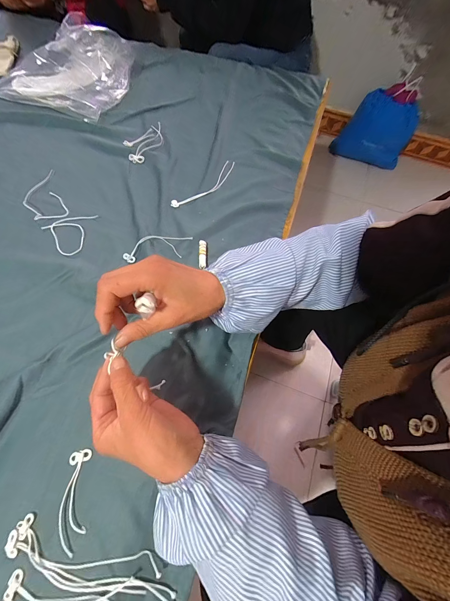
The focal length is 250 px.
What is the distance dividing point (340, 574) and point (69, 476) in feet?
0.99

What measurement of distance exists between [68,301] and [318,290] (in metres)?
0.39

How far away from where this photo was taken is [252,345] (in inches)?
15.21

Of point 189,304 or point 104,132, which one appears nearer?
point 189,304

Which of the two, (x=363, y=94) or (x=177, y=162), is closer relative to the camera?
(x=177, y=162)

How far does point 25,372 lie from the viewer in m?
0.35

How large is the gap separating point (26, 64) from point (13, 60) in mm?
145

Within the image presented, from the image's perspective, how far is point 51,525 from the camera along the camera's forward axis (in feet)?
0.94

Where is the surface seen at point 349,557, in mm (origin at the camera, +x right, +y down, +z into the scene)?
(116, 239, 235)

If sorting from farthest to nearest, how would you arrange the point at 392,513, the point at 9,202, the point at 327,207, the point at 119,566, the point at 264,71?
the point at 327,207 > the point at 264,71 > the point at 9,202 > the point at 119,566 > the point at 392,513

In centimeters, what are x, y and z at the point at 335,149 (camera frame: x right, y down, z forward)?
(61.8, -84.5, 141.0)

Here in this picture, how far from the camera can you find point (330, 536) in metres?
0.25

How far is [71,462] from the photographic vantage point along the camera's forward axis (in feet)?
1.02

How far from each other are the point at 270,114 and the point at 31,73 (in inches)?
24.99

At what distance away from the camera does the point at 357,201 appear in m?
1.38

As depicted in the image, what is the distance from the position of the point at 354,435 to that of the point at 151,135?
0.74 metres

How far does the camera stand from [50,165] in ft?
1.88

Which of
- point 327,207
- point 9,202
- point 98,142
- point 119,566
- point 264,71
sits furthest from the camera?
point 327,207

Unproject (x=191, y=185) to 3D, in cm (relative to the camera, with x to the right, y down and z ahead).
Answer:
(-7.2, -24.7, 54.2)

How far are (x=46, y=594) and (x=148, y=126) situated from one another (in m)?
0.85

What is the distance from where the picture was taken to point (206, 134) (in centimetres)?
64.2

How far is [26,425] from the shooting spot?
1.091 ft

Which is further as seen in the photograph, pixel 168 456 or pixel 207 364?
pixel 207 364
